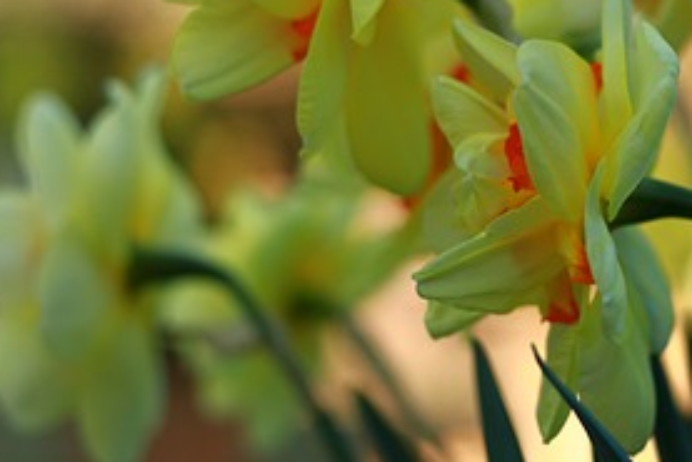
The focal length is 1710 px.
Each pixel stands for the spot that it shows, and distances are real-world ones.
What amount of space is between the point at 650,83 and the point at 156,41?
4167mm

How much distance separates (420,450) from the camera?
531 mm

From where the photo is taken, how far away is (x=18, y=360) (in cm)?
57

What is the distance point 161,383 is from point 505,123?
24cm

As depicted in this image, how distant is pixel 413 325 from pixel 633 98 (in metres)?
3.72

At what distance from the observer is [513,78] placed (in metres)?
0.34

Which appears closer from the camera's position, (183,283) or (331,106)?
(331,106)

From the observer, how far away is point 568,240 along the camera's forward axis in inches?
13.5

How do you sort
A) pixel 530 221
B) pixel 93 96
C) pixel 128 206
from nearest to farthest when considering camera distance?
pixel 530 221 < pixel 128 206 < pixel 93 96

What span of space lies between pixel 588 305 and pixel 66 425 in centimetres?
311

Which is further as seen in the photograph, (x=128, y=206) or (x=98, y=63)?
(x=98, y=63)

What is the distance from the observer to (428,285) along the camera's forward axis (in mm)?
336

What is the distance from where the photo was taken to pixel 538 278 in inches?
13.5

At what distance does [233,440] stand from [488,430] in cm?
290

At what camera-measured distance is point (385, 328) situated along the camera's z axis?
4.03 meters

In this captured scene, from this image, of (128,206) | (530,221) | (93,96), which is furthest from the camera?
(93,96)

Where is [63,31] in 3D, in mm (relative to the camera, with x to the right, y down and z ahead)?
(-779, -556, 4814)

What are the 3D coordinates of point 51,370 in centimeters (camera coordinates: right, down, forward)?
(-9, 4, 56)

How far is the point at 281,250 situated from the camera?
589 millimetres

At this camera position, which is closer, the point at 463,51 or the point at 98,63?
the point at 463,51

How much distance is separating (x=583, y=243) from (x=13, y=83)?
4.71 meters

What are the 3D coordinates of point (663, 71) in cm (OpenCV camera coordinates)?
(6, -3, 32)

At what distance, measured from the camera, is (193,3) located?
1.34 ft
